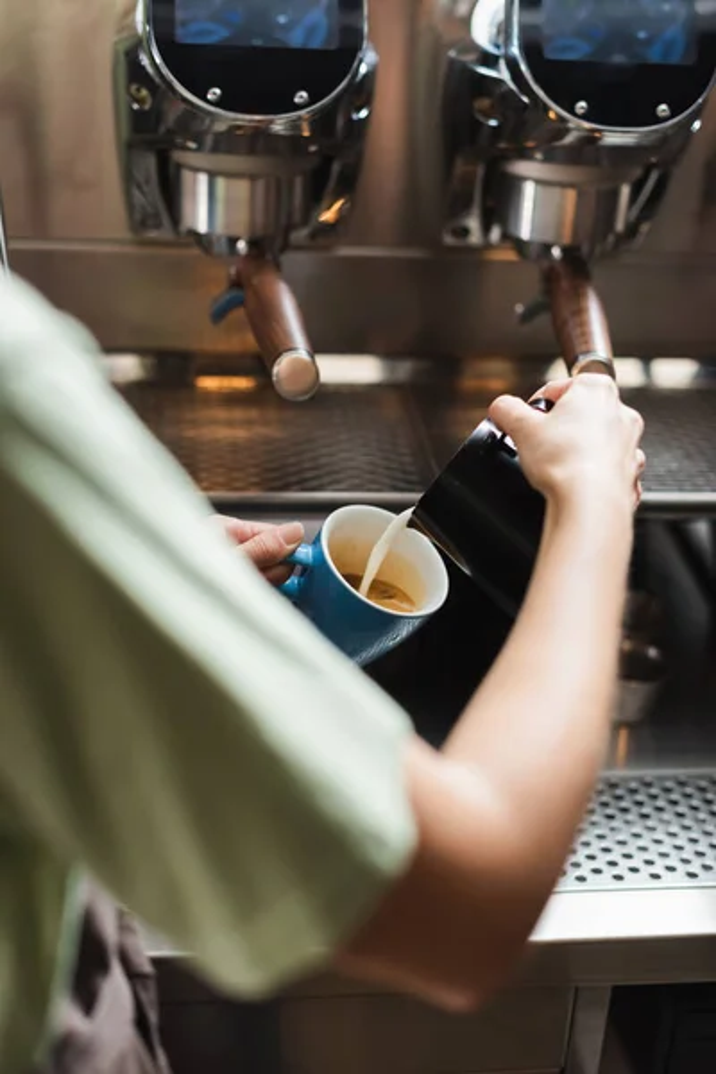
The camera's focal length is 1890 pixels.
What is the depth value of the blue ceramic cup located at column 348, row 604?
127.5cm

